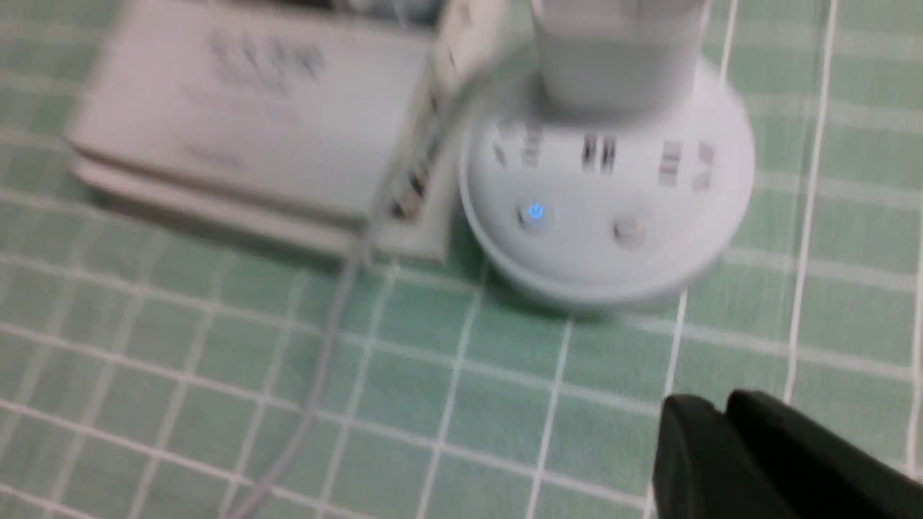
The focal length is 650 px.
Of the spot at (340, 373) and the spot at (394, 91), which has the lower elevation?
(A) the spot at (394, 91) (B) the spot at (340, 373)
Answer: B
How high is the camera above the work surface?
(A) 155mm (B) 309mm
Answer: B
